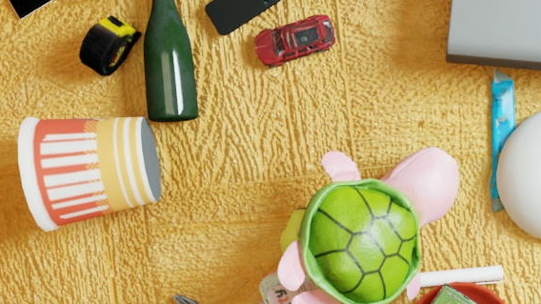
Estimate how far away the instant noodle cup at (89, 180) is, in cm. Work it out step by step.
Edge pixels: (19, 173), (160, 173)
True size across the view ~ 15.4 cm
Apparent size = 160 - 19 = 141 px
Focal length ~ 870 px
Depth = focal length * true size / apparent size = 870 * 15.4 / 141 = 95.0 cm
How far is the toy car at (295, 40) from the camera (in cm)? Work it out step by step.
Edge pixels: (255, 52), (334, 29)
True size across the view ~ 9.0 cm
Apparent size = sqrt((334 - 255)**2 + (52 - 29)**2) = 82 px
Depth = focal length * true size / apparent size = 870 * 9.0 / 82 = 95.5 cm
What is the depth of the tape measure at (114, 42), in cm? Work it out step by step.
Edge pixels: (123, 21), (91, 69)
True size across the view ~ 6.3 cm
Apparent size = sqrt((123 - 91)**2 + (69 - 21)**2) = 58 px
Depth = focal length * true size / apparent size = 870 * 6.3 / 58 = 94.5 cm
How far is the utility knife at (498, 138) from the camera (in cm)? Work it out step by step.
Edge pixels: (503, 72), (502, 209)
True size across the view ~ 15.2 cm
Apparent size = sqrt((503 - 502)**2 + (209 - 72)**2) = 137 px
Depth = focal length * true size / apparent size = 870 * 15.2 / 137 = 96.5 cm
